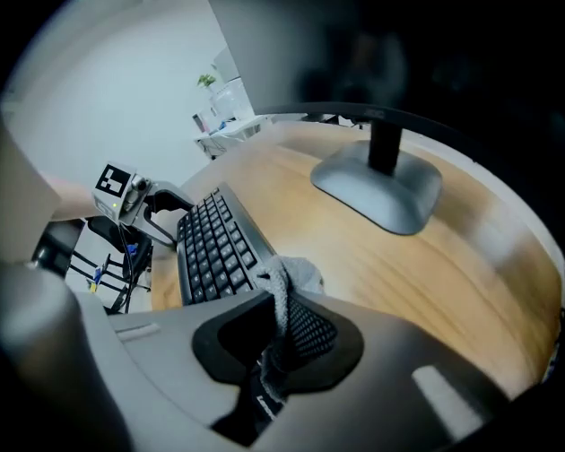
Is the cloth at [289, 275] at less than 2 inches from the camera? no
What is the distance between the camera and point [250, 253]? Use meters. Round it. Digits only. 0.15
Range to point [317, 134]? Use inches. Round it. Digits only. 13
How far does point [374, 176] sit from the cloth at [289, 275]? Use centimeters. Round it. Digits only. 19
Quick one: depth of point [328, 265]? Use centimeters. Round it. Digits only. 14
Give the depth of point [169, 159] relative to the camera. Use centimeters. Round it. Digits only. 116
